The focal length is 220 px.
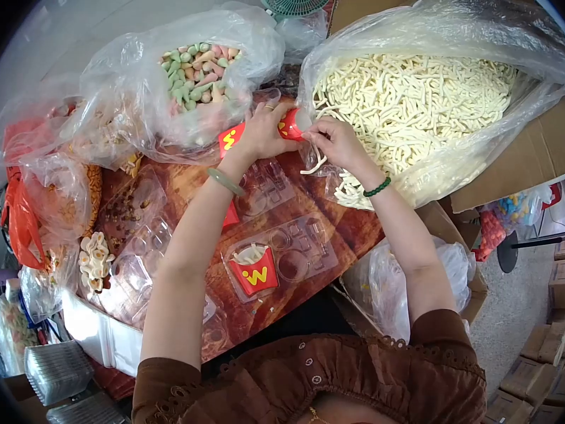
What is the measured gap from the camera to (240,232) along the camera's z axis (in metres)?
0.412

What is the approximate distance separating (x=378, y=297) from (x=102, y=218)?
2.726 feet

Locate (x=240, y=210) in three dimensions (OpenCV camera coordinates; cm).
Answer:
(-8.0, -0.2, 41.4)

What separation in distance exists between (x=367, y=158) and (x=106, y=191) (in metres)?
0.613

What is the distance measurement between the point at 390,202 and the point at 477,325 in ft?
5.731

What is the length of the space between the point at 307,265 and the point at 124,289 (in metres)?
0.429

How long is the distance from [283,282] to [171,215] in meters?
0.274

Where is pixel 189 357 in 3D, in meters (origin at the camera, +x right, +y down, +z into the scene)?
(-0.114, 0.173, 0.198)

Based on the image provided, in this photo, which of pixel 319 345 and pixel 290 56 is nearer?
pixel 319 345

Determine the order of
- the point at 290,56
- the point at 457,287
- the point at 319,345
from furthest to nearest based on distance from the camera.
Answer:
the point at 457,287, the point at 290,56, the point at 319,345

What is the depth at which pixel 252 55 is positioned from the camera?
36.4 centimetres

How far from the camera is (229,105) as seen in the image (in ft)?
1.371

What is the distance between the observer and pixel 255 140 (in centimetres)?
33.8

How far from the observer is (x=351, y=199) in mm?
412

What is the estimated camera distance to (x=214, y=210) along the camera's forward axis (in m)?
0.305

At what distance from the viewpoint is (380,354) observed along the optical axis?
0.643 feet

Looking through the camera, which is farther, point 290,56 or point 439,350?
point 290,56

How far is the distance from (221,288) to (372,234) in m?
0.322

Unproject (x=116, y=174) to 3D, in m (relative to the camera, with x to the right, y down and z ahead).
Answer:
(-0.437, -0.099, 0.439)

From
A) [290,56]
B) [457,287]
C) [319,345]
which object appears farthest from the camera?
[457,287]

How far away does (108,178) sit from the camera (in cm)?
44.0

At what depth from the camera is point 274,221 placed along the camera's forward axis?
422 millimetres

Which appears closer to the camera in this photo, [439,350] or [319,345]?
[439,350]
